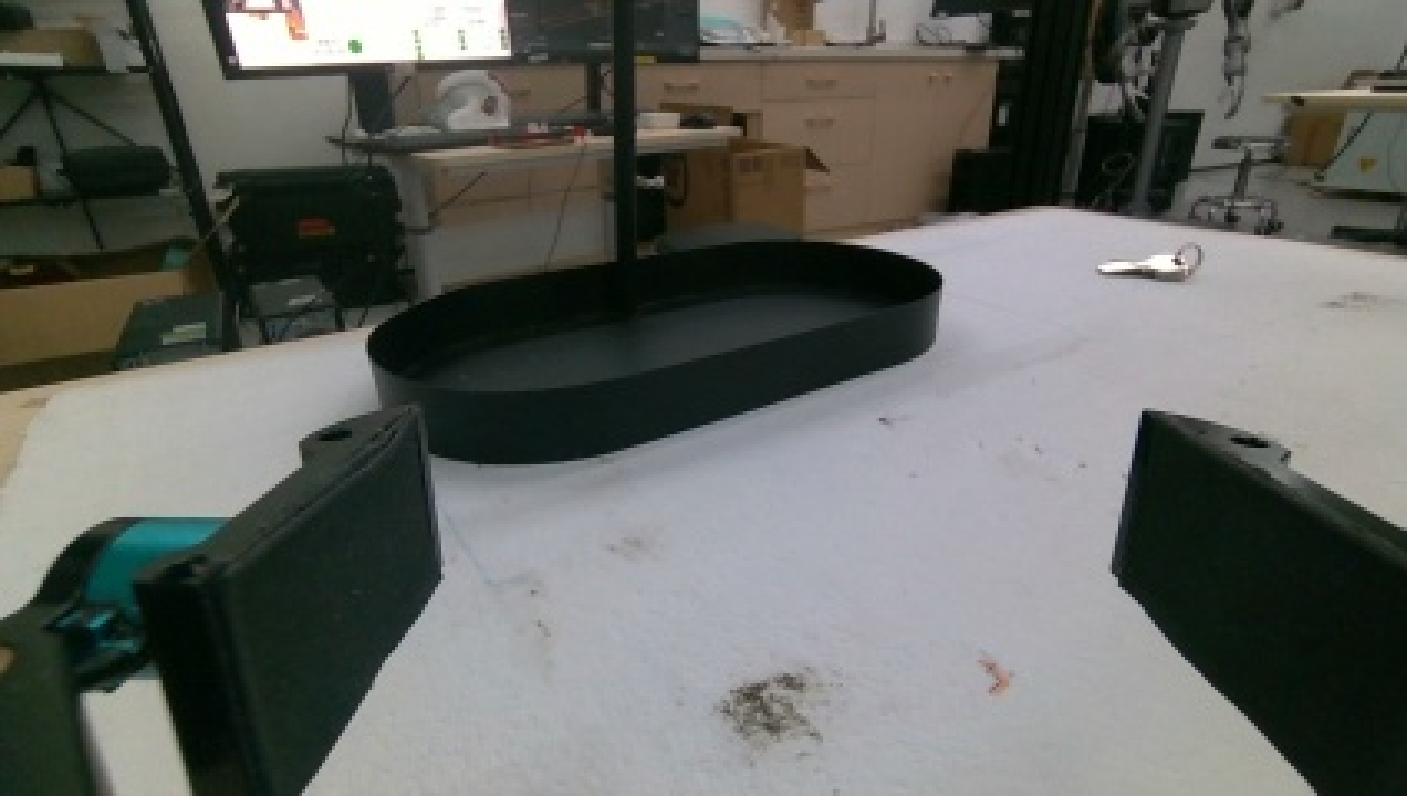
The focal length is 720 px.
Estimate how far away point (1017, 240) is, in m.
0.59
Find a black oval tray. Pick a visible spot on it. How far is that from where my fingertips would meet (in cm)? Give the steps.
Where the fingertips would meet: at (765, 445), depth ≈ 11.4 cm
Black oval tray: at (665, 339), depth ≈ 38.8 cm
Ahead = object depth - fingertip depth = 38.8 - 11.4 = 27.4 cm
Right of the fingertips ≈ -3.0 cm
Down from the fingertips ≈ -3.9 cm
Distance = √(ahead² + right² + down²) = √(27.4² + (-3.0)² + (-3.9)²) = 27.8 cm
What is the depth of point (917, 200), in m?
3.36
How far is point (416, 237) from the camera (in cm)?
173.6
